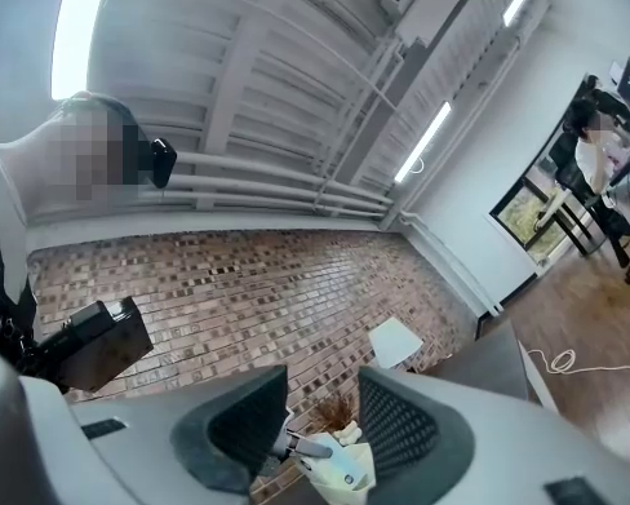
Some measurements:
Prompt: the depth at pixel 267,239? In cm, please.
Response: ~173.1 centimeters.

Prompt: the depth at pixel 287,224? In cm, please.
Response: ~206.4 centimeters.

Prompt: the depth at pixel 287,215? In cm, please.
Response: ~222.5 centimeters.

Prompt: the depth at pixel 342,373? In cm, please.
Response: ~106.6 centimeters.

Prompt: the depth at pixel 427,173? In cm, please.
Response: ~274.0 centimeters.

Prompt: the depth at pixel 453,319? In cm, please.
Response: ~232.6 centimeters.

